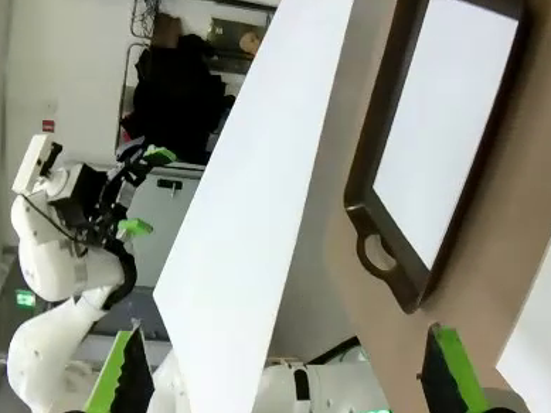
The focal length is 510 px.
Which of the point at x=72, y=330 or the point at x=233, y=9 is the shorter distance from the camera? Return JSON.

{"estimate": "point at x=72, y=330"}

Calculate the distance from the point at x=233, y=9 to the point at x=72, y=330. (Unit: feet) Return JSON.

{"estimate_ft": 11.7}

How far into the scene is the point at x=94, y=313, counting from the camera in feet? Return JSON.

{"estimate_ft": 2.8}

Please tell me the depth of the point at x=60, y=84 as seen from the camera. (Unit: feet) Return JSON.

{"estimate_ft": 13.4}

